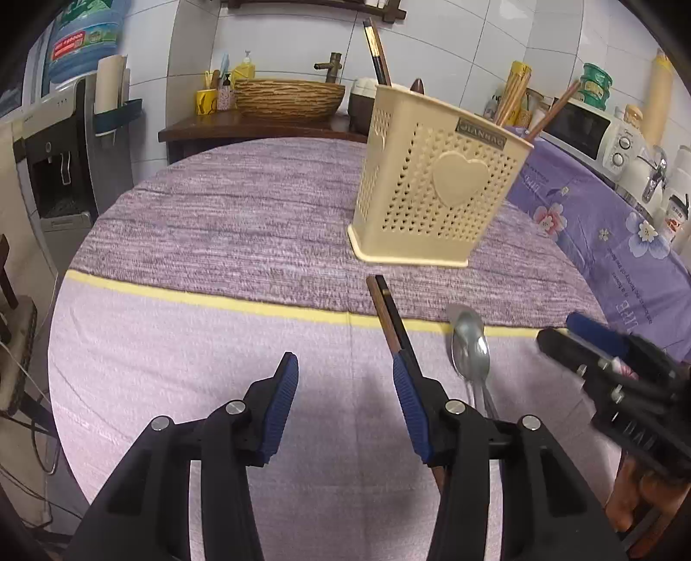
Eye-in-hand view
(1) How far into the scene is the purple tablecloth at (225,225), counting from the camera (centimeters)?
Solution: About 25.2 centimeters
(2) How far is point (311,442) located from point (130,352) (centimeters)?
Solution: About 13.6 centimeters
